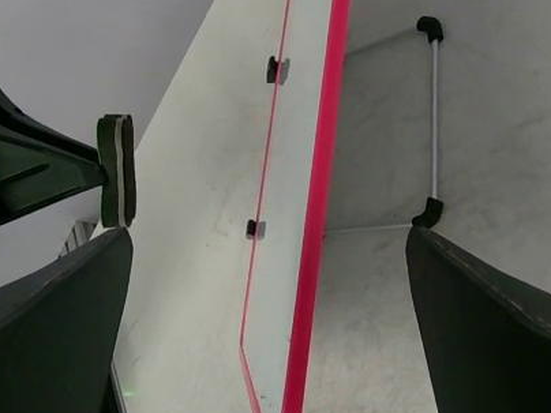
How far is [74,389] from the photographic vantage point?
108 mm

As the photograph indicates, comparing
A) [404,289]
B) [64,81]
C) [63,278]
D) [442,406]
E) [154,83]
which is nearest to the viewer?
[63,278]

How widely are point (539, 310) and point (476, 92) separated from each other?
0.290m

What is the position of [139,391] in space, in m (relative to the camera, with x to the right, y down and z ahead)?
(-0.150, 0.205, 0.598)

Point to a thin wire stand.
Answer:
(435, 116)

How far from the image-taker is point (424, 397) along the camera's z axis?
0.338 m

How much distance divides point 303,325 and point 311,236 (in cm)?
2.8

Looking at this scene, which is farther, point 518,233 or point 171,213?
point 171,213

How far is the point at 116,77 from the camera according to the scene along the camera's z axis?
72.9cm

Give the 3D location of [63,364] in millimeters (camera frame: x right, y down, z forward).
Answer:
(-40, 30, 102)

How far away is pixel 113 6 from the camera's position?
2.186 feet

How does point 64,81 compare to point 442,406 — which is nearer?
point 442,406

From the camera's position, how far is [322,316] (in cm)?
41.4

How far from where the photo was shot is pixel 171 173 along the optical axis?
64.7cm

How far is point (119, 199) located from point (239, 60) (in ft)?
0.972

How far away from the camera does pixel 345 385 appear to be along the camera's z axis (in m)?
0.385

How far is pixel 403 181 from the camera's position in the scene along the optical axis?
38.0 centimetres

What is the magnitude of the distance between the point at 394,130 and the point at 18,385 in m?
0.347
